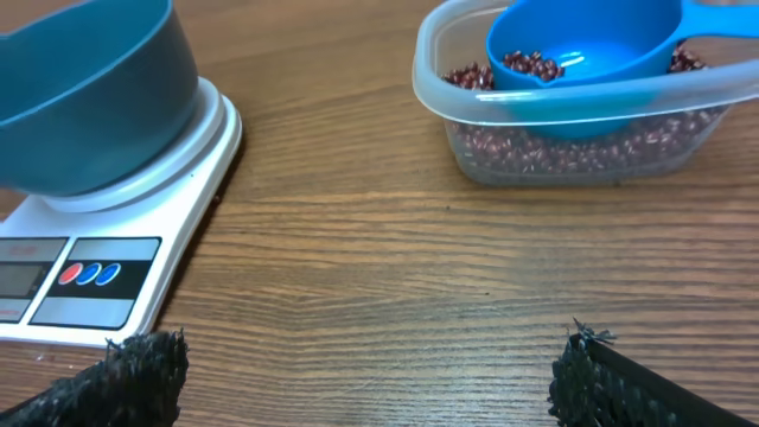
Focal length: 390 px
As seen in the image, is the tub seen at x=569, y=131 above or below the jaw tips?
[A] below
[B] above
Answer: B
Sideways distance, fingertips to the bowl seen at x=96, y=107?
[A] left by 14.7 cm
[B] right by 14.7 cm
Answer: A
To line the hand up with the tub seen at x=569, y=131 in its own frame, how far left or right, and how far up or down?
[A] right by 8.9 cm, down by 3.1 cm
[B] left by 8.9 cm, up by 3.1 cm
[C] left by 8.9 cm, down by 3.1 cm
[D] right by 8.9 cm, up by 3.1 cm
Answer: D
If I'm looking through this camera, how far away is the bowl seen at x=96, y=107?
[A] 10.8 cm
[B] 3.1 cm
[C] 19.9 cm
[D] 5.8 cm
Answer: C
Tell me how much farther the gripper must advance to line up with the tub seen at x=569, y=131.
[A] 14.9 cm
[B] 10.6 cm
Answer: B
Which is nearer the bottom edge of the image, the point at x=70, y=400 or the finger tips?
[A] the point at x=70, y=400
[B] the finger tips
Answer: A
